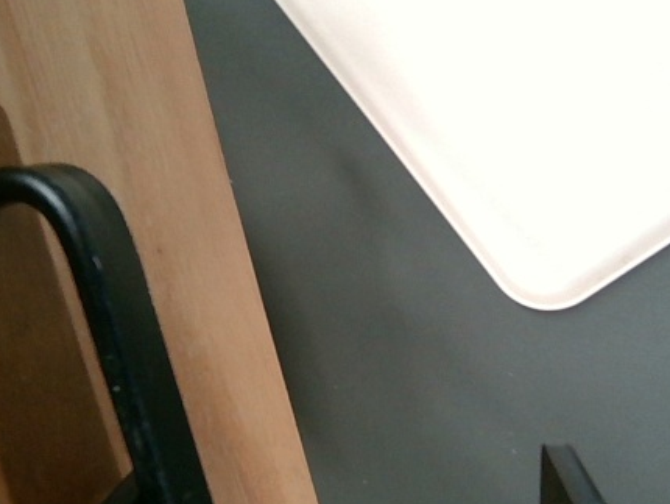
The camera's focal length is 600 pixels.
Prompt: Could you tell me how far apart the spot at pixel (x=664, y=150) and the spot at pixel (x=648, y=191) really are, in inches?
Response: 0.9

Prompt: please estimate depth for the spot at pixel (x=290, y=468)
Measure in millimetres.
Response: 235

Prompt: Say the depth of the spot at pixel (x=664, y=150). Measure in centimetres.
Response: 31.3

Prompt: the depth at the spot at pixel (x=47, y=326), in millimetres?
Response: 153

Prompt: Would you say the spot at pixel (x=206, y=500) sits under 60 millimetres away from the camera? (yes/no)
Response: No

